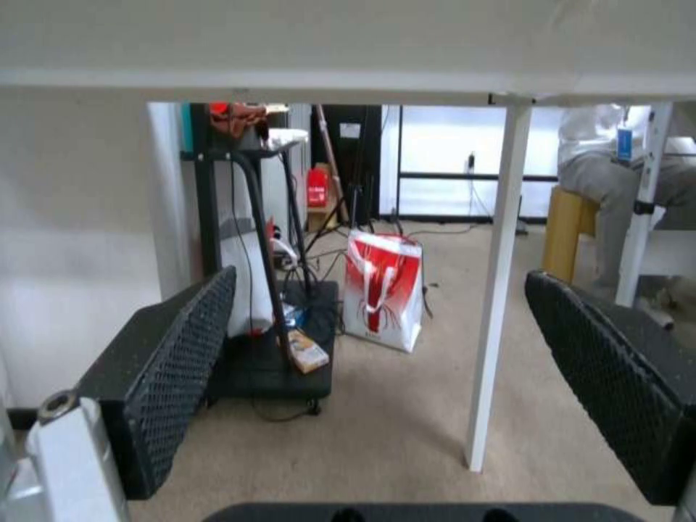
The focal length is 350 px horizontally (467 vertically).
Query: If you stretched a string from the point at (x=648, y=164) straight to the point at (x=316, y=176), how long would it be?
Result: It's about 191.8 cm.
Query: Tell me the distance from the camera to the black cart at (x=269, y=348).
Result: Around 119.1 cm.
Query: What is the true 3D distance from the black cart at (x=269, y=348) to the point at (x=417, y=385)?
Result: 50.8 cm or so.
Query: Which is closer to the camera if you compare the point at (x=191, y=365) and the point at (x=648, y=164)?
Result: The point at (x=191, y=365), I think.
